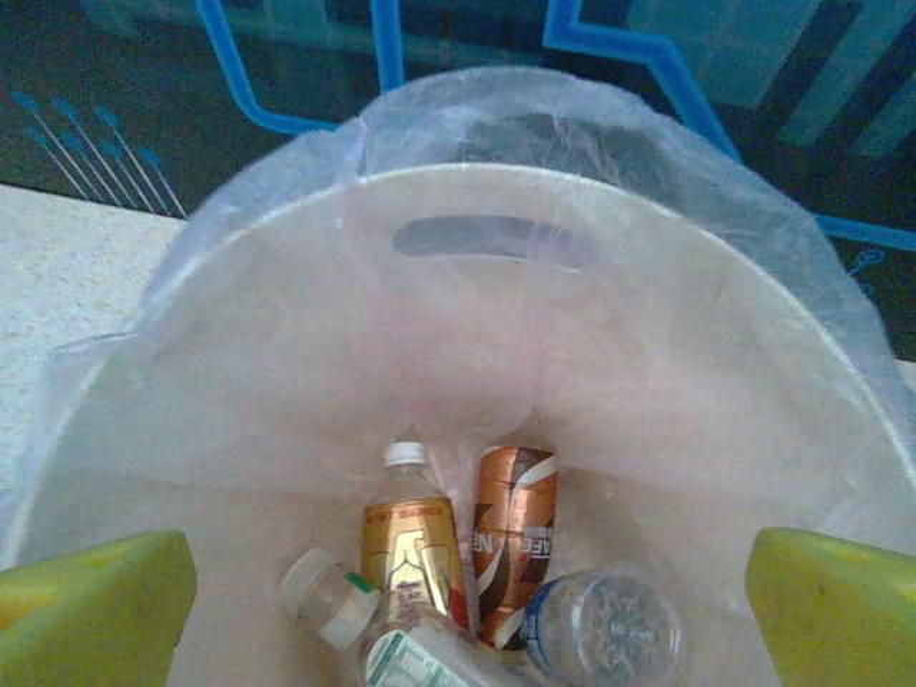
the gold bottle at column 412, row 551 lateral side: left
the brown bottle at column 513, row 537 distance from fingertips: 12.2 inches
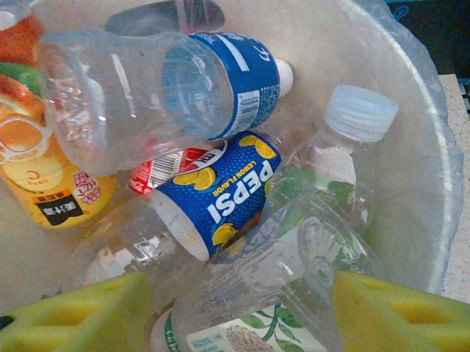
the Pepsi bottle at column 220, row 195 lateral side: left
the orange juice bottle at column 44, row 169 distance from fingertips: 5.5 inches
